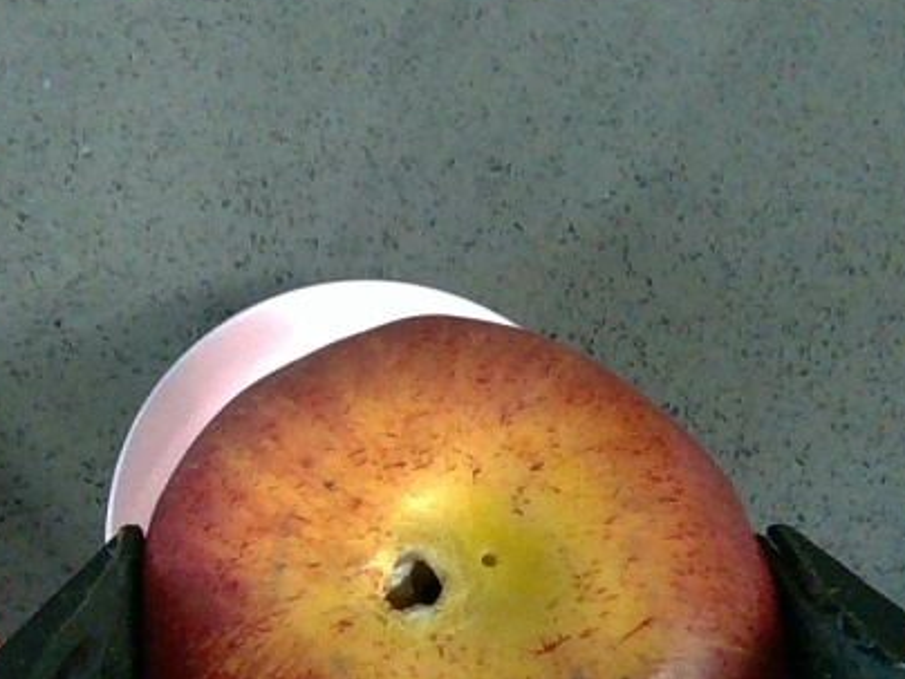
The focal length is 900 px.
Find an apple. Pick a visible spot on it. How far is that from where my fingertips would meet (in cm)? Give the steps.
Where the fingertips would meet: pixel (441, 562), depth ≈ 10.2 cm
Apple: pixel (467, 639), depth ≈ 8.1 cm
Forward = object depth − fingertip depth = 8.1 − 10.2 = -2.1 cm
Right of the fingertips ≈ 0.0 cm
Down from the fingertips ≈ 0.3 cm
Distance = √(forward² + right² + down²) = √((-2.1)² + 0.0² + 0.3²) = 2.1 cm
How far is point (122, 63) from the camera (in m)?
0.293
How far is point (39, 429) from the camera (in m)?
0.235
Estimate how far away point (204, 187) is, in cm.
27.7
